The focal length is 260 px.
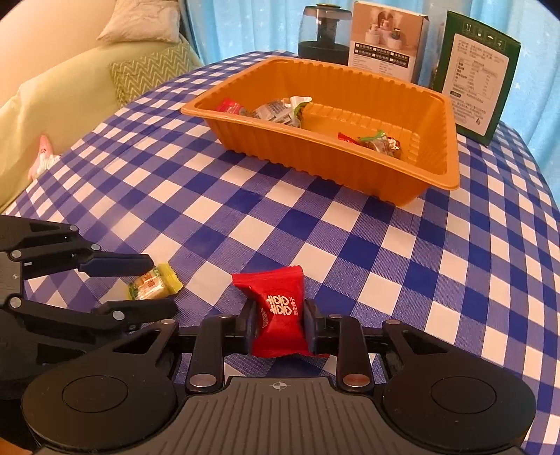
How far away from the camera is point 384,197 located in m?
0.231

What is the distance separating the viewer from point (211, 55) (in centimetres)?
114.0

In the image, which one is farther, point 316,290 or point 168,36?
point 168,36

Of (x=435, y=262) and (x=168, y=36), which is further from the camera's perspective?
(x=168, y=36)

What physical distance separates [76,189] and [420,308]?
15.73 inches

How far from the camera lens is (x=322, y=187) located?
0.248 meters

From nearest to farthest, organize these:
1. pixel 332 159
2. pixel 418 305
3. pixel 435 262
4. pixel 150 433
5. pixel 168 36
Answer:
pixel 150 433 → pixel 418 305 → pixel 435 262 → pixel 332 159 → pixel 168 36

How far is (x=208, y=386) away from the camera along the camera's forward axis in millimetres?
55

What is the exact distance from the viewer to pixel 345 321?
0.092 meters

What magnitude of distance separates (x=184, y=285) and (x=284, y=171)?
150mm

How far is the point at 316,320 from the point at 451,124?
255 mm

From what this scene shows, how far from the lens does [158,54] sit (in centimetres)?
91.7

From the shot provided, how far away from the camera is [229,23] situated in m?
0.913

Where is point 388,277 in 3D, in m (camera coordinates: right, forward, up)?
(0.083, 0.187, -0.027)

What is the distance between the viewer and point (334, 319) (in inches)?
3.82

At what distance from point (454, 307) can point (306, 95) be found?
0.344 m

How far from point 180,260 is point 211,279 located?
0.033 meters

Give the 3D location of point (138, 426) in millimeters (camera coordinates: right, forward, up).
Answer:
(-28, 37, -37)

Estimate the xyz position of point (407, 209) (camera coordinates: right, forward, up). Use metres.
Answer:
(0.123, 0.230, 0.031)

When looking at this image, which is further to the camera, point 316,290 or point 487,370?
point 316,290

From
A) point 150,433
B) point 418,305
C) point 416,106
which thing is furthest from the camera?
point 416,106

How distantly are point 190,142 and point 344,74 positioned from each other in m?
0.232

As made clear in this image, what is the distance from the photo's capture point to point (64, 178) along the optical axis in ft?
0.922
